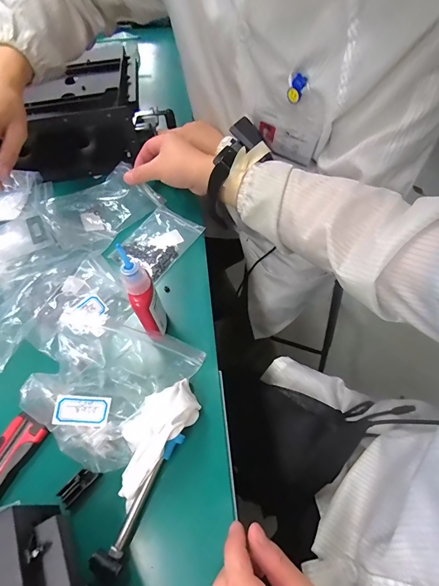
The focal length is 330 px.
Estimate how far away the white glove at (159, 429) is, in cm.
34.2
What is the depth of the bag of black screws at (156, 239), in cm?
51.0
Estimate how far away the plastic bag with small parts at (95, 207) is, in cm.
53.6
